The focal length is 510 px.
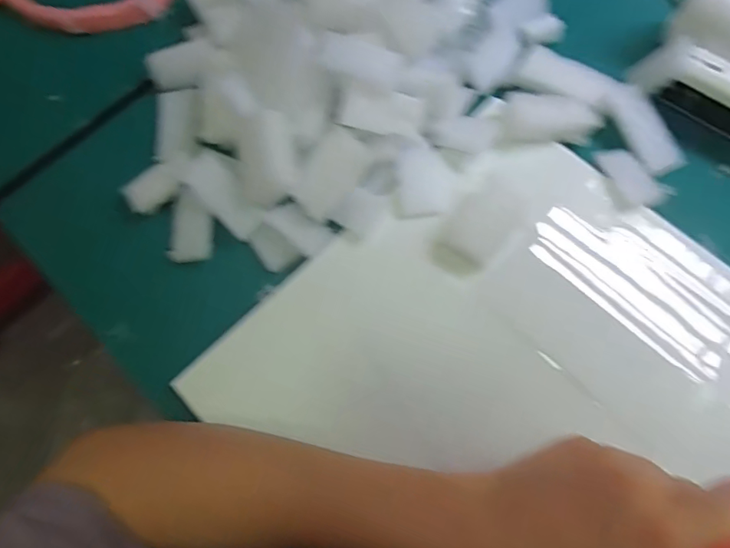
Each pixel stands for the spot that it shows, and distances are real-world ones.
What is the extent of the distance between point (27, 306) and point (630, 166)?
1188 millimetres

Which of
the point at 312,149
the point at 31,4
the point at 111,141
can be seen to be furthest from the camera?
the point at 31,4

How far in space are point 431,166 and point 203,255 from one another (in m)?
0.165

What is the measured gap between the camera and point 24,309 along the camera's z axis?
1089 millimetres

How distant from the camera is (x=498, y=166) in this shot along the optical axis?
351 millimetres

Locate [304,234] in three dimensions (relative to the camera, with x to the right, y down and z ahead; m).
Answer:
(-0.041, -0.027, 0.334)

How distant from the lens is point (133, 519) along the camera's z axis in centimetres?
24.5

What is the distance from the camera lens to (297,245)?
13.12 inches

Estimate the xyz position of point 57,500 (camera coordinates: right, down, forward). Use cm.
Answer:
(-14.4, 10.6, 23.5)

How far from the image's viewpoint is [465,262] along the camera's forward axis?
13.32 inches

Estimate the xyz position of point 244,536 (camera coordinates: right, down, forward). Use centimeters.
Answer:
(-5.7, 12.4, 24.1)

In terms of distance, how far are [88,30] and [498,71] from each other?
333 millimetres

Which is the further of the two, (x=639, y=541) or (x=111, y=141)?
(x=111, y=141)

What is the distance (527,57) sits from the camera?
380mm

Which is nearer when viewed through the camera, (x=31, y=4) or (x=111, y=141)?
(x=111, y=141)

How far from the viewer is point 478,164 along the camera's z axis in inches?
13.82

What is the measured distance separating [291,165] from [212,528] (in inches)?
8.33

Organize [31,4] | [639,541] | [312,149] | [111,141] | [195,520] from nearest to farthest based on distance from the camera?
[639,541] < [195,520] < [312,149] < [111,141] < [31,4]

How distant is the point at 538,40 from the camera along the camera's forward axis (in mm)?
389

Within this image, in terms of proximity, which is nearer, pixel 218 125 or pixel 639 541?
pixel 639 541

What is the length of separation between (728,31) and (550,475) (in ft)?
1.090

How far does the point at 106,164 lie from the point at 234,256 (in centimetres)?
12.8

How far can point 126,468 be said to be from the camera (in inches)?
10.22
